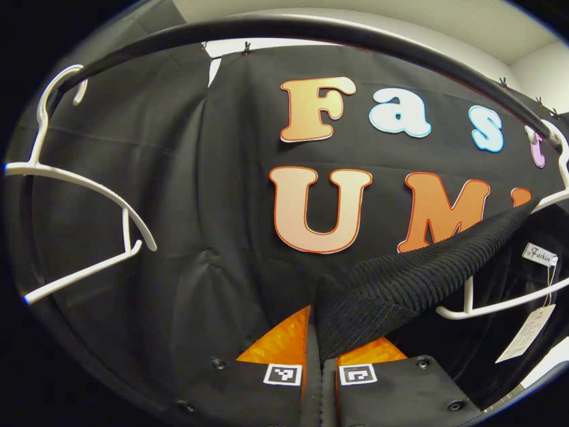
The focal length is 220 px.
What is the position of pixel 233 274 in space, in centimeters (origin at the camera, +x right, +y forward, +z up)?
(-19.7, 75.7, -25.5)

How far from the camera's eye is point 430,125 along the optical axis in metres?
0.553

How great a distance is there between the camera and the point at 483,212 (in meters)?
0.492

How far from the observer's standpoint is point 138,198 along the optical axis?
484 millimetres

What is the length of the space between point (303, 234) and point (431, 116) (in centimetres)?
66.4

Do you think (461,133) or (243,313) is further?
(243,313)

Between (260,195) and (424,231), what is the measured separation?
566 millimetres

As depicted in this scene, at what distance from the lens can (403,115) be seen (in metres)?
0.584

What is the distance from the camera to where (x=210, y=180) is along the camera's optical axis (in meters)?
0.700

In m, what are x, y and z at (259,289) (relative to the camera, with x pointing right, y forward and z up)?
(-0.109, 0.799, -0.341)

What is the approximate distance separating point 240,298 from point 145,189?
0.561 metres

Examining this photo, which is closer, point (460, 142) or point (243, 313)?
point (460, 142)

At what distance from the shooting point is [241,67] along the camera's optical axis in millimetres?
744

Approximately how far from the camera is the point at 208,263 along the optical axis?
70.8cm

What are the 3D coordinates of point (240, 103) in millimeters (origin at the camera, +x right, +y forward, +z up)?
(-195, 733, 489)

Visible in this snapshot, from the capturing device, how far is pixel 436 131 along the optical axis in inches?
21.48

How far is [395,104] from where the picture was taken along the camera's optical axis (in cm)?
59.3

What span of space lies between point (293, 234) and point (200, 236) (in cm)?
31.9

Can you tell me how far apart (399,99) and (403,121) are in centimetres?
11.5

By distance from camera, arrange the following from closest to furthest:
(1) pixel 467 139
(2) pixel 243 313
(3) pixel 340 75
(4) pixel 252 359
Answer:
(4) pixel 252 359 → (1) pixel 467 139 → (3) pixel 340 75 → (2) pixel 243 313

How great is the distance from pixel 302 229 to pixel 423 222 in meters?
0.392

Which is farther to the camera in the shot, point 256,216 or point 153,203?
point 256,216

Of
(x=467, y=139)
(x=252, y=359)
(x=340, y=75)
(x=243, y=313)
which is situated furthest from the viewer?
(x=243, y=313)
